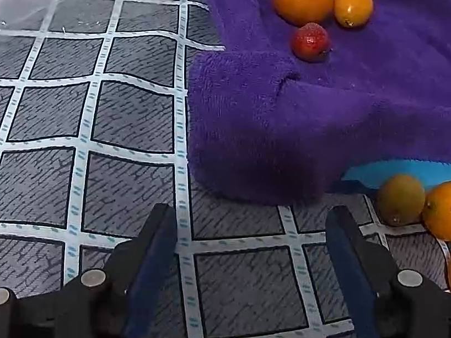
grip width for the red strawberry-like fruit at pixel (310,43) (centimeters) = 2.4
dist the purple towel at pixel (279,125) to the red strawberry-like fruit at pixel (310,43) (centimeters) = 8.8
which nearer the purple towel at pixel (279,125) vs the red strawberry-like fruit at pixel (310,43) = purple towel
